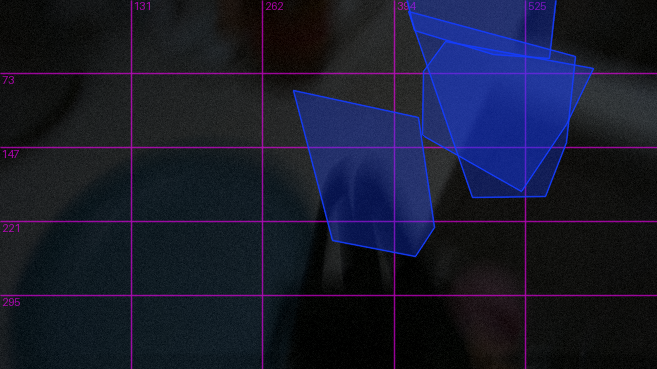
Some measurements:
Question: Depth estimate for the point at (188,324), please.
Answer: About 24.3 cm.

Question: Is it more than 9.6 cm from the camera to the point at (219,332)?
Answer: Yes.

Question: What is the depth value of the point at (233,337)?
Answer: About 23.6 cm.

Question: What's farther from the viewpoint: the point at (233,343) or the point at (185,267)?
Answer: The point at (185,267).

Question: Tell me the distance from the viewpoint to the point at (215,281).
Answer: About 26.0 cm.

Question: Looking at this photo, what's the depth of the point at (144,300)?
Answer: About 25.6 cm.

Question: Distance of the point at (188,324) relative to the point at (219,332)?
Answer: About 2.6 cm.

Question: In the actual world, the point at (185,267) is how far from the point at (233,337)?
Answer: About 7.4 cm.

